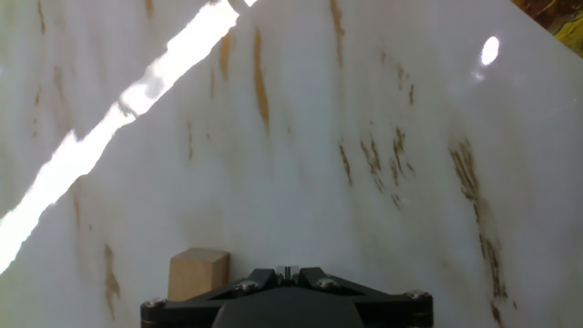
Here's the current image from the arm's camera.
Q1. Need the closer of the spot at pixel (320, 190) and the spot at pixel (18, 195) to the camera.
A1. The spot at pixel (320, 190)

Q2. Depth estimate for the spot at pixel (56, 60), please. Measure in millimeters.
A2. 326 mm

Q3. camera to the spot at pixel (81, 89) distance pls
Measure in millimeters.
A3. 321 mm

Q4. does the spot at pixel (476, 61) exceed 160 mm in distance from the camera
A4. Yes

Q5. What distance is there between the spot at pixel (320, 190) and the spot at pixel (113, 244) in millimeters?
A5. 162 mm

Q6. What's the camera depth reading for the spot at pixel (113, 244) in millimeters?
A6. 312 mm

Q7. Looking at this photo, what's the depth of the spot at pixel (544, 43) in millimeters?
A7. 263 mm

